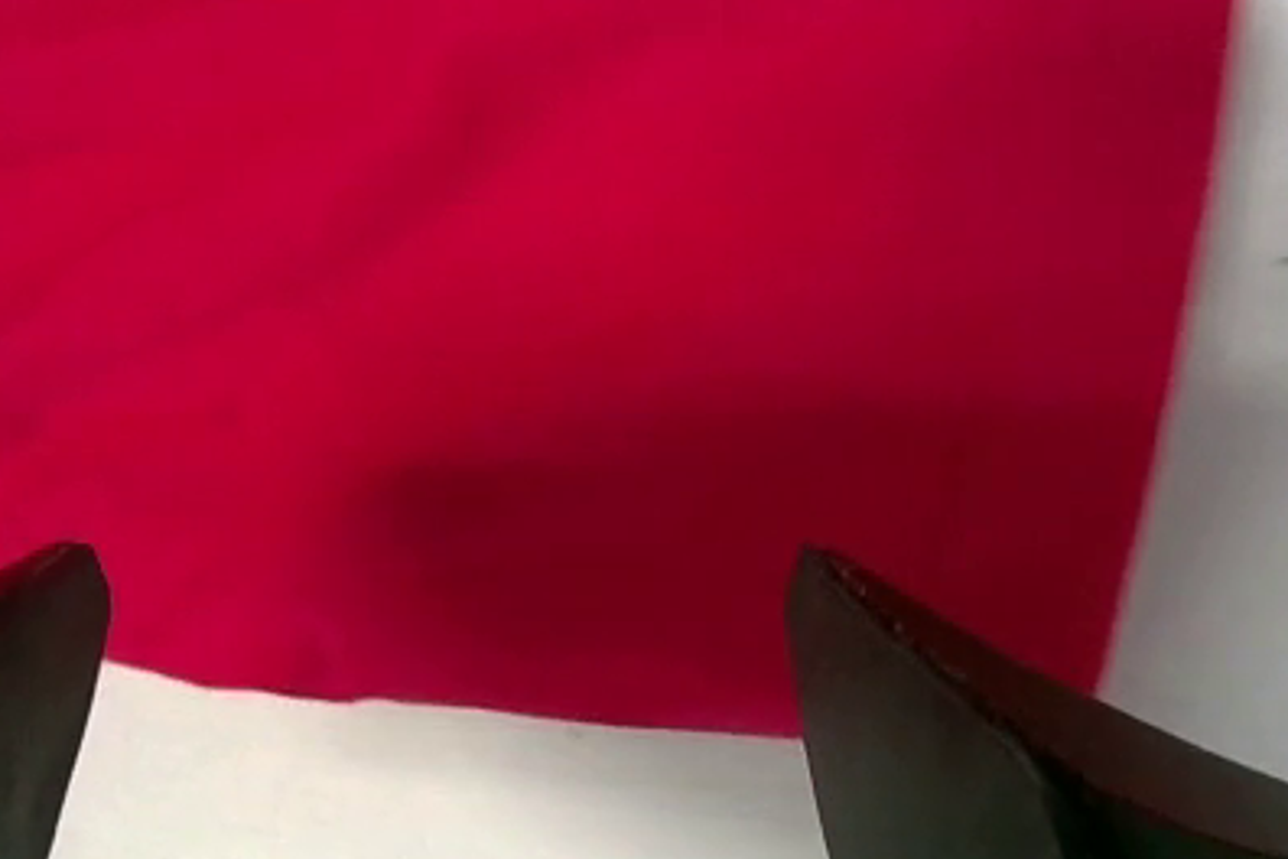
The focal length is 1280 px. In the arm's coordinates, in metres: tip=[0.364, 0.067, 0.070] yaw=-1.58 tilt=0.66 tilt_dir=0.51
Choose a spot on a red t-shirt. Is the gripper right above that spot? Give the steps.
Red t-shirt: at (369, 187)
Spot straight below the gripper: (593, 426)
Error right in the picture ≈ -0.037 m
Error up in the picture ≈ 0.036 m
Picture right, in the arm's axes = (cos(yaw), sin(yaw)) = (cos(-1.58), sin(-1.58)) = (-0.009, -1.000)
Picture up, in the arm's axes = (-sin(yaw), cos(yaw)) = (1.000, -0.009)
Move = error right · picture right + error up · picture up = -0.037 · (-0.009, -1.000) + 0.036 · (1.000, -0.009) = (0.036, 0.037) m
New position = tip + move = (0.364, 0.067) + (0.036, 0.037) = (0.400, 0.104) m
Length of the move = √(0.036² + 0.037²) = 0.052 m
Lined up (within 0.02 m)? 0.052 ≥ 0.02, so no
